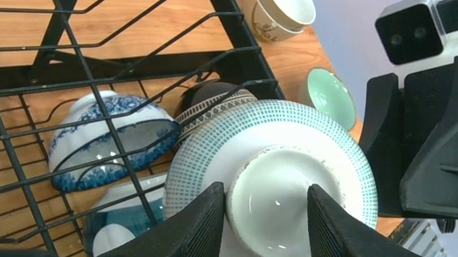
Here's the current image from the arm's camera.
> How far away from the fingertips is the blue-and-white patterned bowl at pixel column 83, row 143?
Close to 7.7in.
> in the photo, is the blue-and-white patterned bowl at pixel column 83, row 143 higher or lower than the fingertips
The blue-and-white patterned bowl at pixel column 83, row 143 is higher in the photo.
